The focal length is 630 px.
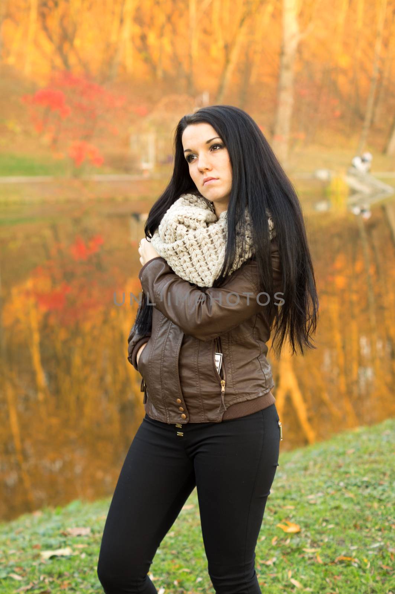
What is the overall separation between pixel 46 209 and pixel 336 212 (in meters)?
7.11

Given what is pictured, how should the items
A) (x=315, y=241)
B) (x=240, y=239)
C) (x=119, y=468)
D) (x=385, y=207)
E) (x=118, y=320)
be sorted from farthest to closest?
(x=385, y=207)
(x=315, y=241)
(x=118, y=320)
(x=119, y=468)
(x=240, y=239)

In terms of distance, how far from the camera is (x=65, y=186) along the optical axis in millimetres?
16656

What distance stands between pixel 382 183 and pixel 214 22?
50.7ft

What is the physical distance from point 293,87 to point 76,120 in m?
10.5

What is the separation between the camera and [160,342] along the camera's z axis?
4.90 ft

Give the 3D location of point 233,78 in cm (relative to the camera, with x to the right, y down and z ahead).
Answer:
(173, -1049, 3019)

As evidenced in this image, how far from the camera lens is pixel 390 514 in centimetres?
243

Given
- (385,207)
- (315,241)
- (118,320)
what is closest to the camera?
(118,320)

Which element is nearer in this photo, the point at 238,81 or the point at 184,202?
the point at 184,202

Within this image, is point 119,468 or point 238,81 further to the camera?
point 238,81

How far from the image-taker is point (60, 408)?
4.95 metres

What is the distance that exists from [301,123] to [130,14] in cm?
878

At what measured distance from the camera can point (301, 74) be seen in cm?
2861

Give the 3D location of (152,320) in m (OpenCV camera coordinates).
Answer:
(-0.11, 0.06, 1.58)

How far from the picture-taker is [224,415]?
1438 mm

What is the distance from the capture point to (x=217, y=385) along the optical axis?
1431mm

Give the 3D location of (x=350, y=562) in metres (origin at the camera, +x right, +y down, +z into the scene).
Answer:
(0.52, 0.91, 2.14)

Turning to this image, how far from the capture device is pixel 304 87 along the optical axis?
26.0 meters

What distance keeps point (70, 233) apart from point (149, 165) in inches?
274

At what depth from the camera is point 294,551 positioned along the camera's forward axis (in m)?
2.29

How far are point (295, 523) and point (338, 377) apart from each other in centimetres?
313

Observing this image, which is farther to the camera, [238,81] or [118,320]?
[238,81]
